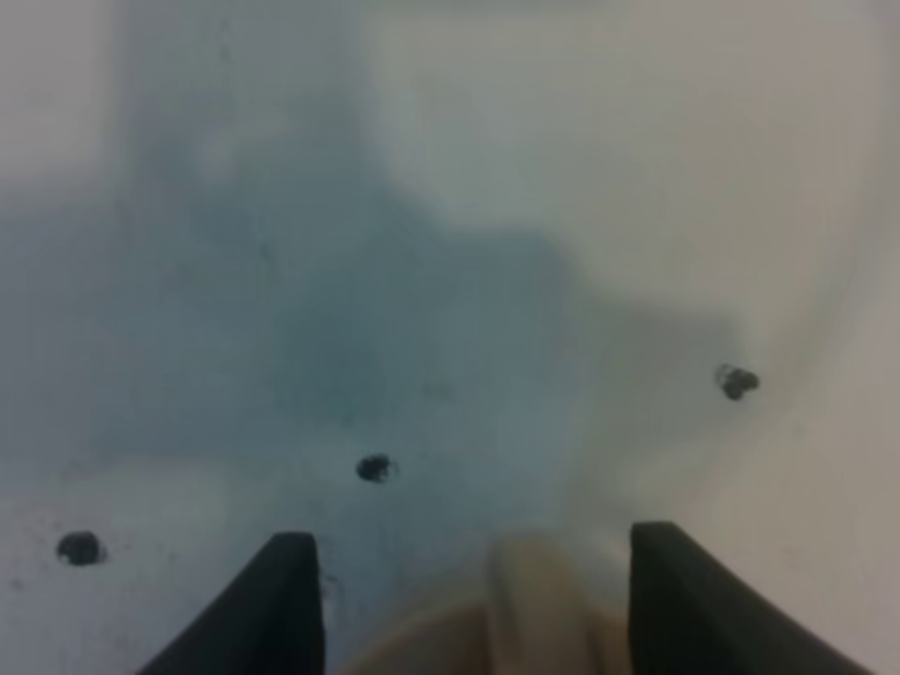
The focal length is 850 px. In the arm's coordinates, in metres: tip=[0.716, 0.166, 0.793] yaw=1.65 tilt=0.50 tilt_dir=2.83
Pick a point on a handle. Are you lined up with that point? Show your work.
Handle: pixel (537, 601)
Going straight down, the gripper lands at: (425, 507)
Offset right in the image ≈ 0.022 m
Offset up in the image ≈ -0.019 m
Image right, in the arm's axes = (cos(yaw), sin(yaw)) = (cos(1.65), sin(1.65)) = (-0.079, 0.997)
Image up, in the arm's axes = (-sin(yaw), cos(yaw)) = (-0.997, -0.079)
Move = offset right × image right + offset up × image up = 0.022 × (-0.079, 0.997) + (-0.019) × (-0.997, -0.079) = (0.017, 0.023) m
Goal = tip + move = (0.716, 0.166) + (0.017, 0.023) = (0.733, 0.189) m
Distance to move = √(0.017² + 0.023²) = 0.029 m
Lined up (within 0.02 m)? 0.029 ≥ 0.02, so no
